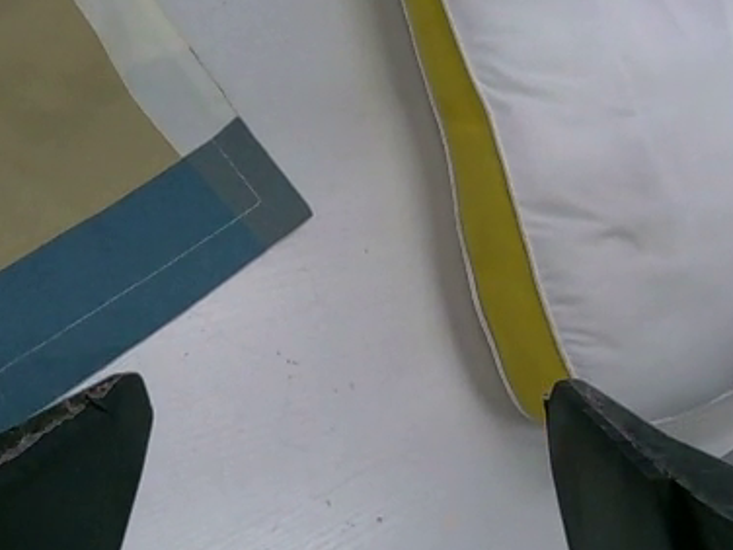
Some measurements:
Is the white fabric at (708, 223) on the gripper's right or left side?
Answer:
Right.
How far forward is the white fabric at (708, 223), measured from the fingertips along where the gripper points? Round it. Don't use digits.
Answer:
Eight inches.
